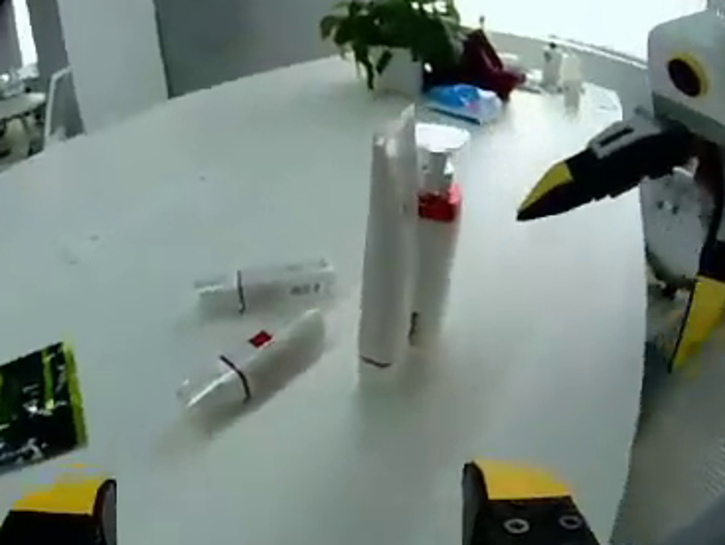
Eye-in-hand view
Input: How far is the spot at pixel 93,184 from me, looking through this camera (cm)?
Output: The camera is 58.1 cm from the spot at pixel 93,184.
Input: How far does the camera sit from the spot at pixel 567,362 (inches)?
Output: It's roughly 12.4 in from the lens.
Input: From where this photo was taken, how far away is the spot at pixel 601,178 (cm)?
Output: Its depth is about 23.7 cm.
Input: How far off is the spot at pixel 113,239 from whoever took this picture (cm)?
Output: Looks like 44.3 cm.
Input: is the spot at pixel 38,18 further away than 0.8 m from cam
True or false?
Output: true
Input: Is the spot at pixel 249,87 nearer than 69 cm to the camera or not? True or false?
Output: false
